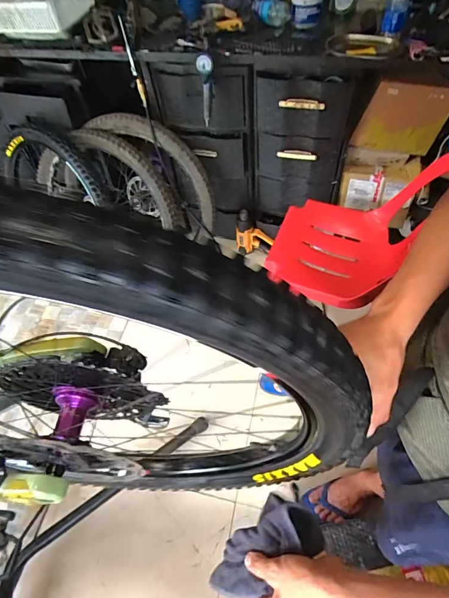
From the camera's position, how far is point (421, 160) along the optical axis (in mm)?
1253

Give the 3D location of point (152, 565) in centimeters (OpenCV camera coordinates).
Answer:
(-20.9, 76.9, 114.0)

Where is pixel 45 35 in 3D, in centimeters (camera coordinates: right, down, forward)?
(-57.0, -84.6, 111.6)

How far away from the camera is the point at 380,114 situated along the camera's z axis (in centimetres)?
112.1

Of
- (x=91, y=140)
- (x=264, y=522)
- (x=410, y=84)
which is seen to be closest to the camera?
(x=264, y=522)

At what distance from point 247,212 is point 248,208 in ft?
0.21

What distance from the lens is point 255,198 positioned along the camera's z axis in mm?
1478

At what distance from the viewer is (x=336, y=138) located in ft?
3.86

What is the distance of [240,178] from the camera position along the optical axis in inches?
54.90

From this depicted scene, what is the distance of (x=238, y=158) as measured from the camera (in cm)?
133.8

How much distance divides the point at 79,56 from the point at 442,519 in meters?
1.51

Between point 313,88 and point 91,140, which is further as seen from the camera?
point 91,140

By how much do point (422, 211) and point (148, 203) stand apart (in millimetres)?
1064

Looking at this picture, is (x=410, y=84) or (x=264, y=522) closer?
(x=264, y=522)

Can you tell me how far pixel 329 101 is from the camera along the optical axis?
1.05m

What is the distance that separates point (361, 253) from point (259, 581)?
36.71 inches

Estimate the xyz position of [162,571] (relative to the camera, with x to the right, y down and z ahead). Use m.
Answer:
(-0.178, 0.783, 1.132)

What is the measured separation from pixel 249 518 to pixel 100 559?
0.45 m

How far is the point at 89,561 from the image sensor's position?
3.700 feet

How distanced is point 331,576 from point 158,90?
1.31m

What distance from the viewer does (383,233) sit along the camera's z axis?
115.4cm

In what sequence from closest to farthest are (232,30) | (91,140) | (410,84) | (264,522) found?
1. (264,522)
2. (410,84)
3. (232,30)
4. (91,140)

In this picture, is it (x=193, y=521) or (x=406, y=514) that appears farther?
(x=193, y=521)
